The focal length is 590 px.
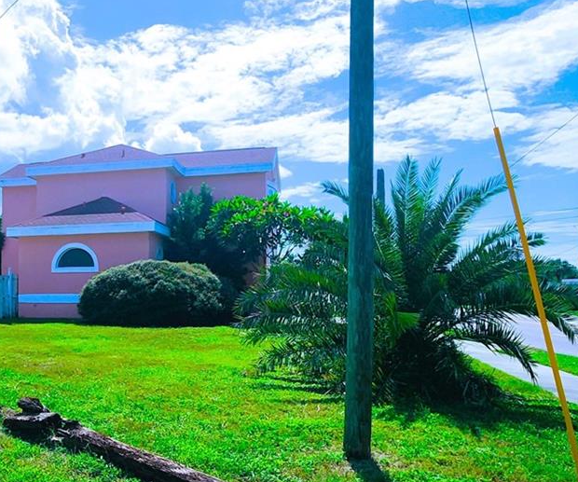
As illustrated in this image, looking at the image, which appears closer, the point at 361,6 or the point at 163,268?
the point at 361,6

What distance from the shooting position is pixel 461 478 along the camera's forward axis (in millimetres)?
5079

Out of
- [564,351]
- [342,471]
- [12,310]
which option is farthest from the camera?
[12,310]

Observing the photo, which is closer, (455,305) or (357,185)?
(357,185)

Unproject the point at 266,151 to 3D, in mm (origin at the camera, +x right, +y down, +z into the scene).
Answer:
(-1456, -4421, 30824)

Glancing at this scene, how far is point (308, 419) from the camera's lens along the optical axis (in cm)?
690

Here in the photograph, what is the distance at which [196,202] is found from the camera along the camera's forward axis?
26.3 m

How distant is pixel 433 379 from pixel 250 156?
22826 mm

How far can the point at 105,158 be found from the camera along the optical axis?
94.4ft

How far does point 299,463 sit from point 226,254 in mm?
20506

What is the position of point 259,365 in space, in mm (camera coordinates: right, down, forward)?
(-504, 1958, 9054)

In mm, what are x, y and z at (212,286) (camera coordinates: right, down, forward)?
(-2945, 1730, 21461)

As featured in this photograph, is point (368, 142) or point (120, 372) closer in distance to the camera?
point (368, 142)

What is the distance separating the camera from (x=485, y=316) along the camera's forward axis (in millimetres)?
8953

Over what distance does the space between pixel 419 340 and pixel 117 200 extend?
70.3 ft

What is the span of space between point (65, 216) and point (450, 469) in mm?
22362

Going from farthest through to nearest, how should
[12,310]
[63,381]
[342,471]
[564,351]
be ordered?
1. [12,310]
2. [564,351]
3. [63,381]
4. [342,471]

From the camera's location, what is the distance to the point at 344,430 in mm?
5710

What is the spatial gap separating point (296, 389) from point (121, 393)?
272cm

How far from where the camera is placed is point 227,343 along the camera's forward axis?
15.3 meters

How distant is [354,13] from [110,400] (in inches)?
207

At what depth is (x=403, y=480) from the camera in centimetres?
489

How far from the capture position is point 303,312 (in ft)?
29.9
